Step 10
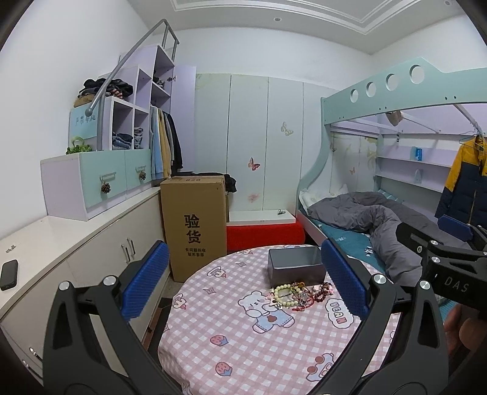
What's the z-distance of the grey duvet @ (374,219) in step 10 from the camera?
Approximately 1.15 m.

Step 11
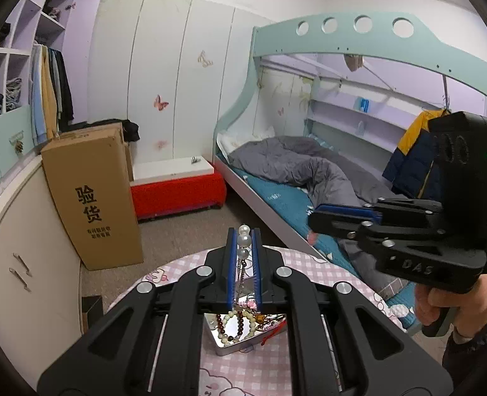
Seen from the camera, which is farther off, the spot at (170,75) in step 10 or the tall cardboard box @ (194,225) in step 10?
The spot at (170,75) in step 10.

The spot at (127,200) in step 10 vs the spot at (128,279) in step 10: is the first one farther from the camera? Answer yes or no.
Yes.

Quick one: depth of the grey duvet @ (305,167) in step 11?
Approximately 1.22 m.

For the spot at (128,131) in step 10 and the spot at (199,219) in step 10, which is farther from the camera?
The spot at (199,219) in step 10.

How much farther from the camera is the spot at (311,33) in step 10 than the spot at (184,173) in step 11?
0.25 m.

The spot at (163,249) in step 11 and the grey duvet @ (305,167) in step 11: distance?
Approximately 1.11 m.

